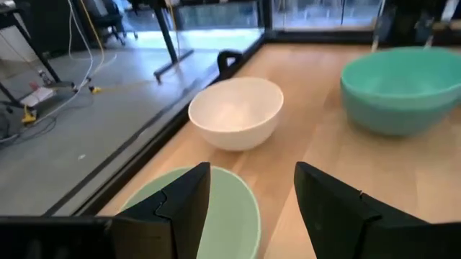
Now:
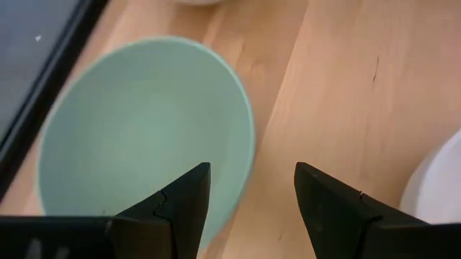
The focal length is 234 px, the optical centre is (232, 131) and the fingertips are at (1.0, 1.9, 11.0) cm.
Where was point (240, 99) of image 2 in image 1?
[252, 205]
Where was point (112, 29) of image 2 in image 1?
[165, 160]
